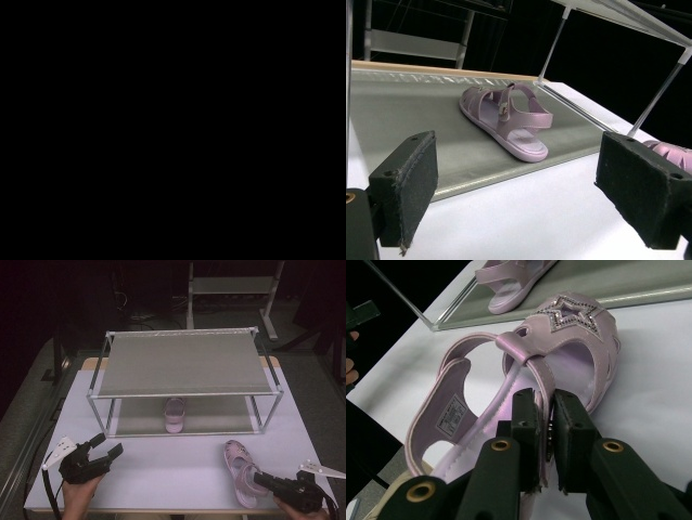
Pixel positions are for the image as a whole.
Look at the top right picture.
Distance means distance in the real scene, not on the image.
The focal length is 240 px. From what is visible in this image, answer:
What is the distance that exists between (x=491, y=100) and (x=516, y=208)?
178 millimetres

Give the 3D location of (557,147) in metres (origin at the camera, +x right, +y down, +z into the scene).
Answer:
(0.057, 0.027, 0.359)

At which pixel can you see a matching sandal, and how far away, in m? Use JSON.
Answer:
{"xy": [506, 118], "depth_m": 0.286}

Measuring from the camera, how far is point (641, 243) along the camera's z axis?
0.837ft

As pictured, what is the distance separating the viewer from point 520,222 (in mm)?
220

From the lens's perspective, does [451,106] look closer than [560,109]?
Yes

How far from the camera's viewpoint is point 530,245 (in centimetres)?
20.3

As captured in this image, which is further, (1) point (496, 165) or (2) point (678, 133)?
(2) point (678, 133)

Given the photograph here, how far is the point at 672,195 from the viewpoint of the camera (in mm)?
70

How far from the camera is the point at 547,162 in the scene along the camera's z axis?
0.312m

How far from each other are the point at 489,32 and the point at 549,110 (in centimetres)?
170.0

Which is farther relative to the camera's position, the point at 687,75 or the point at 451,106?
the point at 687,75

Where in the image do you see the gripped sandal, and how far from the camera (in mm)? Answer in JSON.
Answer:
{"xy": [674, 155], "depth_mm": 327}

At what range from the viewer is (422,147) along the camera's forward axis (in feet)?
0.274

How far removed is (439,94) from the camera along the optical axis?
0.375 meters

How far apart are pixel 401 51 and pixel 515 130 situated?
181.6 cm

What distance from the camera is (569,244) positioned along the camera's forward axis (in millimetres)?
219

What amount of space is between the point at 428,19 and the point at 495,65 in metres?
0.659

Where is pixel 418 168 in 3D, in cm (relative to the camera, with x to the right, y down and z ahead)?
(-3.4, 1.3, 7.8)
